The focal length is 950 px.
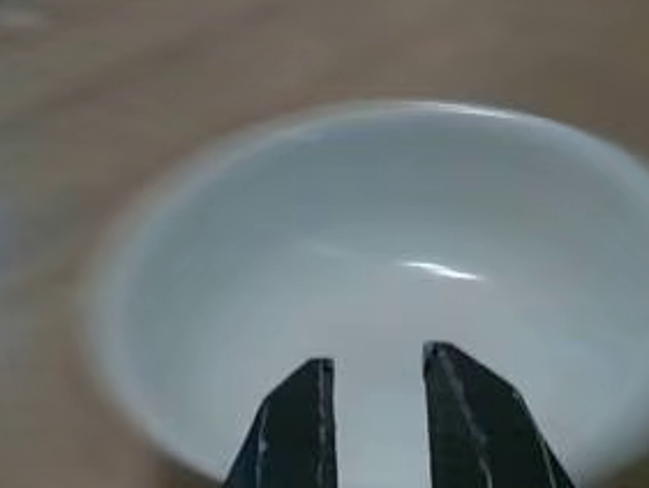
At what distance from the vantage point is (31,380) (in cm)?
27.5

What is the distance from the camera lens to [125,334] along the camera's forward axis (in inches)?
8.95

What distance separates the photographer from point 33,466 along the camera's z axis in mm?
246

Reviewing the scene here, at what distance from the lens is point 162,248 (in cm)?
25.4

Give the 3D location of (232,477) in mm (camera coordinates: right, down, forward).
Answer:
(-8, 21, 84)

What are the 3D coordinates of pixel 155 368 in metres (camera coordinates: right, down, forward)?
(-0.041, 0.030, 0.225)

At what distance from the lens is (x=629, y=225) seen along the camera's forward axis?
249 millimetres

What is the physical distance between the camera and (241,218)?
0.899 feet

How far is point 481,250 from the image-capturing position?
0.276 m

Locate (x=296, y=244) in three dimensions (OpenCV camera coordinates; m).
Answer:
(-0.008, 0.000, 0.281)

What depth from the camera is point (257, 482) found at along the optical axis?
79 millimetres

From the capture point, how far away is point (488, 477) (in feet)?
0.263
